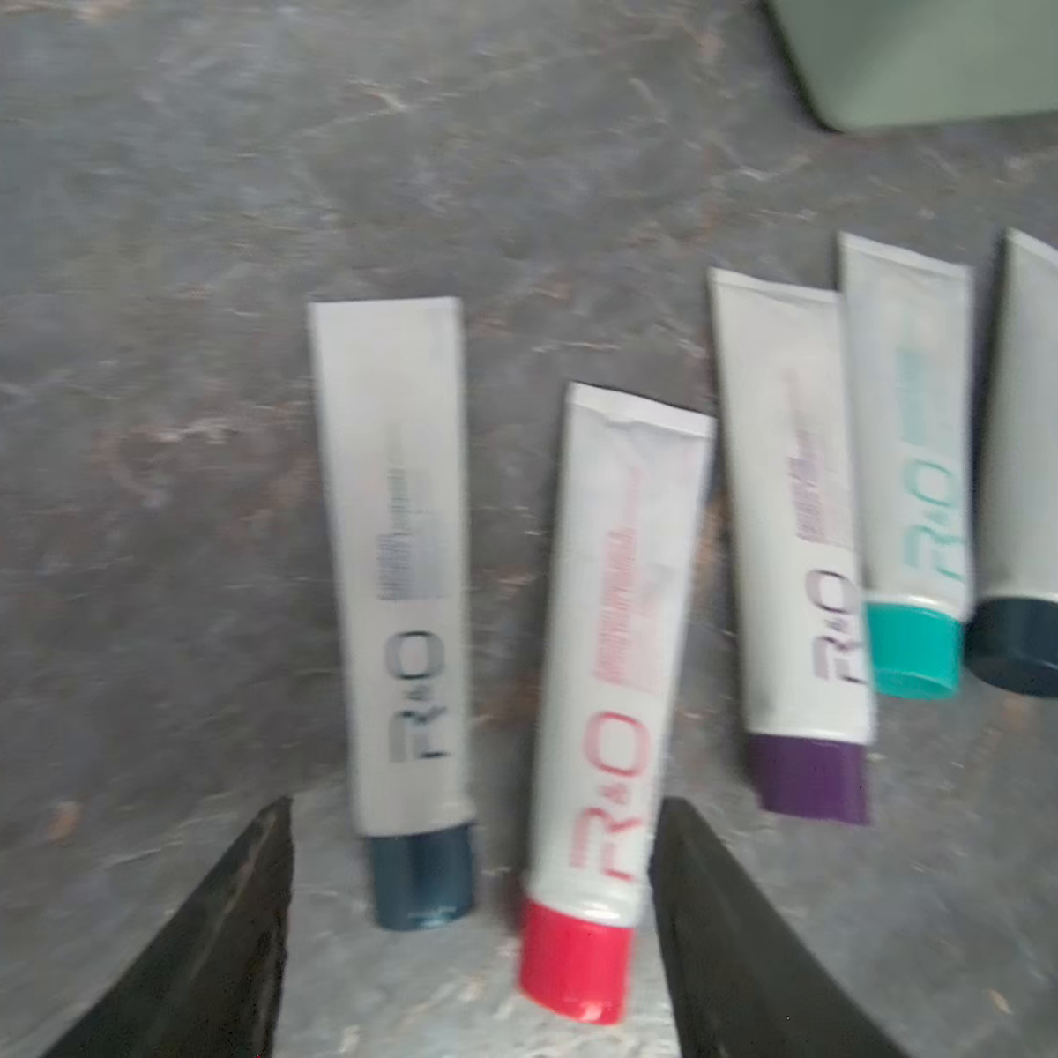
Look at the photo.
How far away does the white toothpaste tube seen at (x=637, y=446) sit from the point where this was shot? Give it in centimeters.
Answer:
18.9 cm
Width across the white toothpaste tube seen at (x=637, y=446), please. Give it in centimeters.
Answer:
3.4 cm
